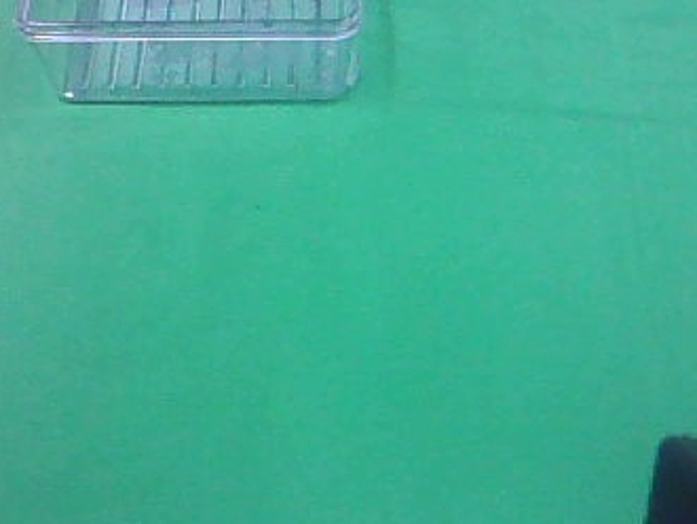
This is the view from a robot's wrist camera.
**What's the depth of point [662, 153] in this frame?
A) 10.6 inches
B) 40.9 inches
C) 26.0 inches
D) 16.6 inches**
D

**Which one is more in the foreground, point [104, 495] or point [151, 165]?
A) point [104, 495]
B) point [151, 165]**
A

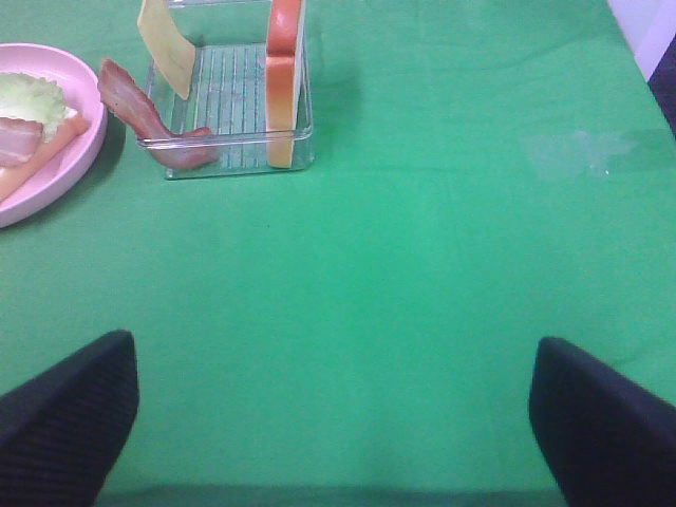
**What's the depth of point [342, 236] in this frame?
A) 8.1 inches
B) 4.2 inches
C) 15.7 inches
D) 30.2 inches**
C

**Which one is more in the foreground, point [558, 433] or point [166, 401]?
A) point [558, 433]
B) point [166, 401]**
A

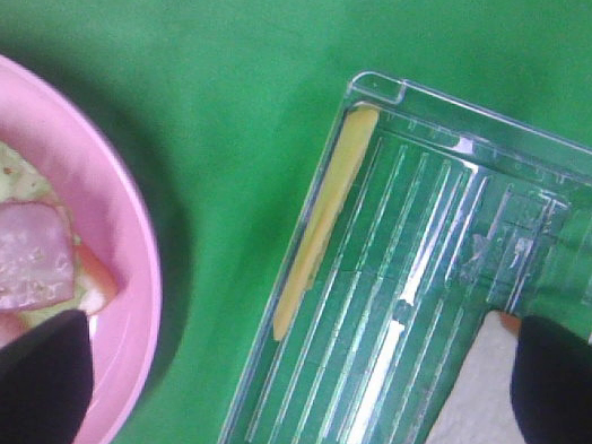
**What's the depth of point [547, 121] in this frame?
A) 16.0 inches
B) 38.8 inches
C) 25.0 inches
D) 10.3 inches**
D

